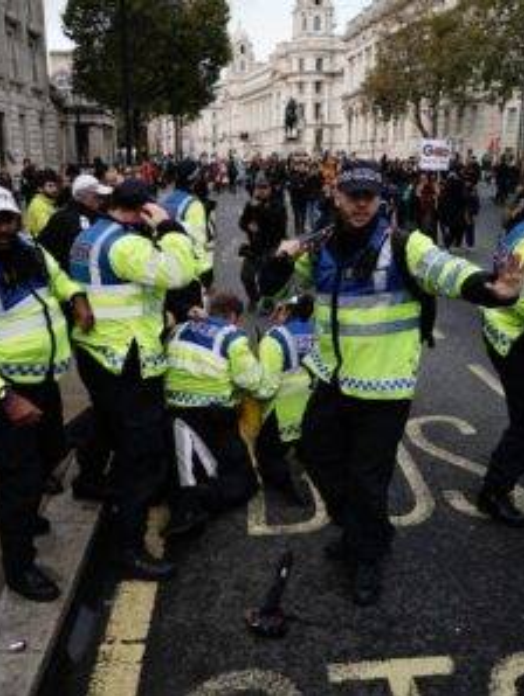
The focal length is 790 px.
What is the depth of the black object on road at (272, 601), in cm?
342.0
